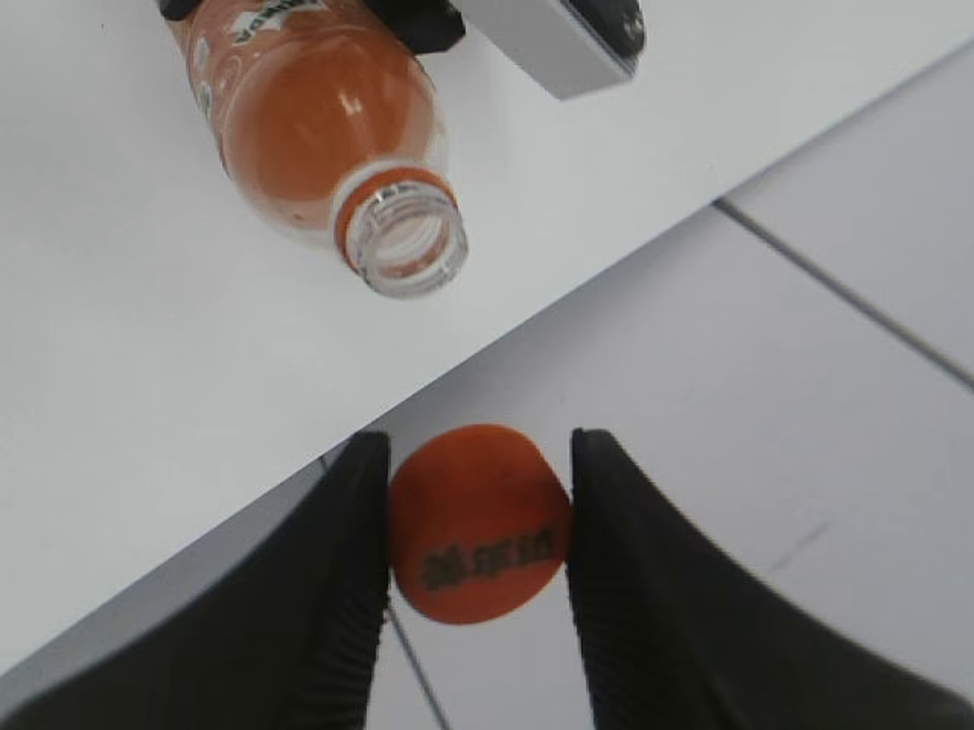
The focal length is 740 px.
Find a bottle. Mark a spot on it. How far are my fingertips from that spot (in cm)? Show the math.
Where the fingertips would meet: at (483, 493), depth ≈ 12.1 cm
Bottle: at (320, 107), depth ≈ 18.3 cm
Forward = object depth - fingertip depth = 18.3 - 12.1 = 6.2 cm
Right of the fingertips ≈ -4.0 cm
Down from the fingertips ≈ -8.2 cm
Distance = √(forward² + right² + down²) = √(6.2² + (-4.0)² + (-8.2)²) = 11.0 cm
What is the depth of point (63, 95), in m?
0.33
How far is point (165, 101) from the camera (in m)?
0.34
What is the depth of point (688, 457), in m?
0.54
